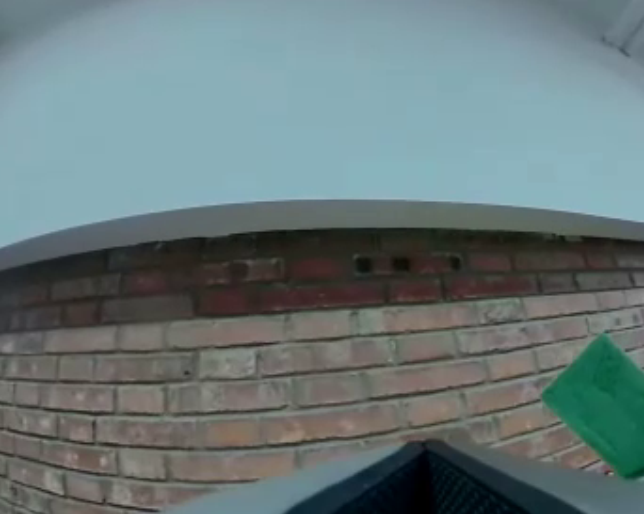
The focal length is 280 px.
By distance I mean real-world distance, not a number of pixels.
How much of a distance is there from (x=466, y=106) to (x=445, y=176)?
9.57 inches

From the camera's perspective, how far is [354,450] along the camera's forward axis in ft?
1.356

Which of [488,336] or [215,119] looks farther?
[215,119]

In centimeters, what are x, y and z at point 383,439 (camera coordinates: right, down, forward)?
(8.9, 31.1, 41.6)

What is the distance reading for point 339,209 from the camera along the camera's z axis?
49.2 cm

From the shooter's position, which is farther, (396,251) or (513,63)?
(513,63)

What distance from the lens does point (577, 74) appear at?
711 millimetres

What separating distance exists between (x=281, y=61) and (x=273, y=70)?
45mm

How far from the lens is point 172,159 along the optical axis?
1.733 feet

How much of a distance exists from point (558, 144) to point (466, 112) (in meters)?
0.249

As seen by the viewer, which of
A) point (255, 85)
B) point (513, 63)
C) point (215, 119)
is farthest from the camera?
point (513, 63)

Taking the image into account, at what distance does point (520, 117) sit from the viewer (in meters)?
0.558

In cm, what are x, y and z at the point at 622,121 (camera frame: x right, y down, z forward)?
(97.1, -54.6, 60.3)

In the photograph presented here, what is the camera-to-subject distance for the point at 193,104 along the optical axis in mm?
595

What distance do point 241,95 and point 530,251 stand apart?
72.8 centimetres

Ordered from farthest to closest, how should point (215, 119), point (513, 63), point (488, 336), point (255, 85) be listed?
point (513, 63) > point (255, 85) > point (215, 119) > point (488, 336)

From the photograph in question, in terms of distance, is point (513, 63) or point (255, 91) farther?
point (513, 63)

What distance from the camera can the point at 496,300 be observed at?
0.506 metres

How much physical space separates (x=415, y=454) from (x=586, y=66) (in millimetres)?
1510

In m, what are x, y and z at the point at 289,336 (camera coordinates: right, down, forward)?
(-0.063, 0.140, 0.515)

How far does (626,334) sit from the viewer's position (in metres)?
0.428

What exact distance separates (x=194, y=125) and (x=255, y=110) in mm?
120

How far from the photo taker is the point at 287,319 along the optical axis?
529mm
